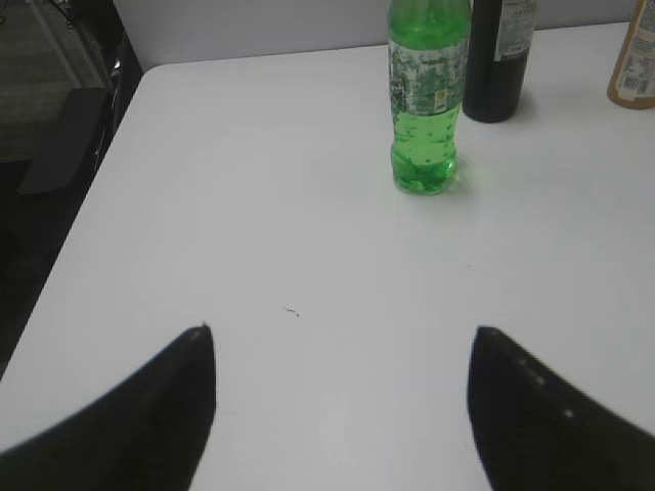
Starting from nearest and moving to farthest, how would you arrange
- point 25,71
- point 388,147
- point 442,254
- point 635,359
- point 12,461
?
1. point 12,461
2. point 635,359
3. point 442,254
4. point 388,147
5. point 25,71

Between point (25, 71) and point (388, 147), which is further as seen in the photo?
point (25, 71)

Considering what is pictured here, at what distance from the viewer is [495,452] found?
102 mm

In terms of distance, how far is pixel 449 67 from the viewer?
0.37 meters

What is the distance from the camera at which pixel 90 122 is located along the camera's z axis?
2.189 feet

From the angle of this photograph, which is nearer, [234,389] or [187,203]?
[234,389]

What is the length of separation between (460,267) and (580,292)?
92 mm

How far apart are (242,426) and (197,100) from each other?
40.5cm

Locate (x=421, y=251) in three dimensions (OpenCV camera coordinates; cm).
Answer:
(7.9, 1.8, 43.6)

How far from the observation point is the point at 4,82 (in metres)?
2.15

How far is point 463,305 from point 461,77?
0.18 metres

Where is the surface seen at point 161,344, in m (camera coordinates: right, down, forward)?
(-0.133, 0.089, 0.396)

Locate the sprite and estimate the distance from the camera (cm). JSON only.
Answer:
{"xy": [429, 97], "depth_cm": 38.5}

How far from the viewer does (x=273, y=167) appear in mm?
524

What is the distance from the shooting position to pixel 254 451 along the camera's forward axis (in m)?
0.34

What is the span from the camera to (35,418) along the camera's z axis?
1.187ft

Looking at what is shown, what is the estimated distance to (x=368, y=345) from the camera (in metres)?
0.38

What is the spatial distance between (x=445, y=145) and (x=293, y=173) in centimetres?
16.1
